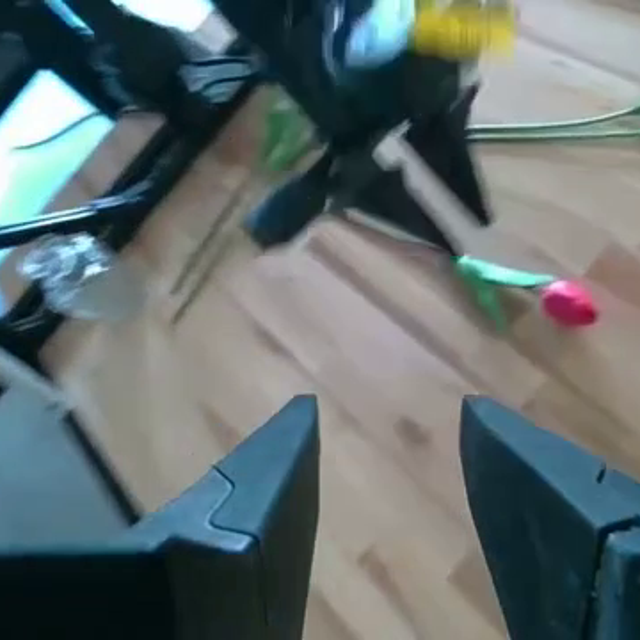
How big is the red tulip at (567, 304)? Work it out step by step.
Physical span ≈ 3.8 cm
Opposite edges: (543, 304), (592, 304)
Span in pixels = 592 - 543 = 49 px
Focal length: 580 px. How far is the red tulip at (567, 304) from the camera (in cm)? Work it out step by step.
Depth = focal length × physical span / span in pixels = 580 × 3.8 / 49 = 45.0 cm
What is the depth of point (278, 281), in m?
0.619
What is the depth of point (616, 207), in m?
0.498
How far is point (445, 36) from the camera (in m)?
0.241
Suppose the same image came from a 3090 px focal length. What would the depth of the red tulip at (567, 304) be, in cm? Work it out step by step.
Depth = focal length × physical span / span in pixels = 3090 × 3.8 / 49 = 239.6 cm
